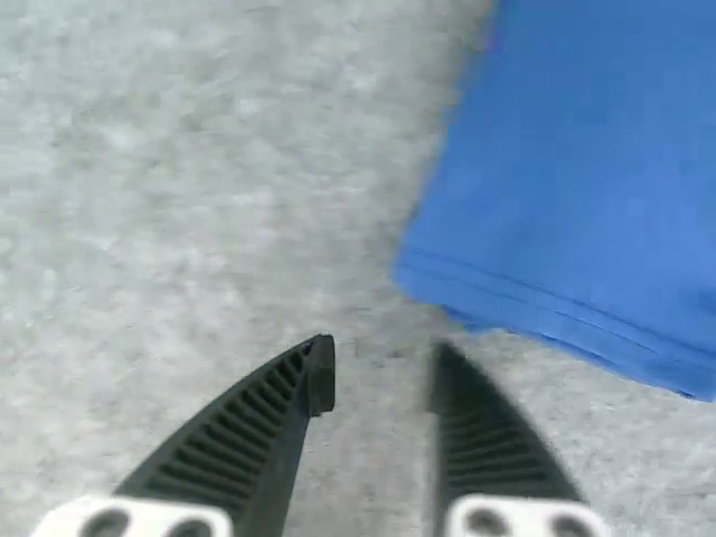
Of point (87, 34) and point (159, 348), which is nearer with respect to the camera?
point (87, 34)

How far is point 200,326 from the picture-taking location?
0.239 m

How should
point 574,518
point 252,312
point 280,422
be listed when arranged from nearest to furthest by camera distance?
point 574,518, point 280,422, point 252,312

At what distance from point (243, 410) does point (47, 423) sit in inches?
8.20

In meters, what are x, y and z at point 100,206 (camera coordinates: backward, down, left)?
(-0.225, -0.028, 0.119)

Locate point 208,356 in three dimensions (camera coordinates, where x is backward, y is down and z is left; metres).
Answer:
(-0.243, 0.042, 0.077)

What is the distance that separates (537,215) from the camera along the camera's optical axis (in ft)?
0.695

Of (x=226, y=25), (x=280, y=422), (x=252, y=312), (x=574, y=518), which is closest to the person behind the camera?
(x=574, y=518)

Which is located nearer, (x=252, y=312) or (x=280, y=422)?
(x=280, y=422)

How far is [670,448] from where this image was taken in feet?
0.839

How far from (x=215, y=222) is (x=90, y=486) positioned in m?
0.157

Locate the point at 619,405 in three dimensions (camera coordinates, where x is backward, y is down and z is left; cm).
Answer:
(-25.0, 6.7, -12.4)

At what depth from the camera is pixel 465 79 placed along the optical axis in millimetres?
211

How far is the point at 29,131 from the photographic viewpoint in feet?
0.711

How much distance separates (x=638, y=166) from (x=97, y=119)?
0.227m

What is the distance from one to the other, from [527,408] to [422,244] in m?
0.103

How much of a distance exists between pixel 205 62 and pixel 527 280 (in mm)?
164

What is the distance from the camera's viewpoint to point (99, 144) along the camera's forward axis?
0.716ft

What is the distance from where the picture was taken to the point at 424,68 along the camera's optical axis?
21.1 cm

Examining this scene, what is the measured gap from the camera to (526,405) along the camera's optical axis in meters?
0.250

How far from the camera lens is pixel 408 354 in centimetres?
24.3

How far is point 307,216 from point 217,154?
1.83 inches

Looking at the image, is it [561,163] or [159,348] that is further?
[159,348]
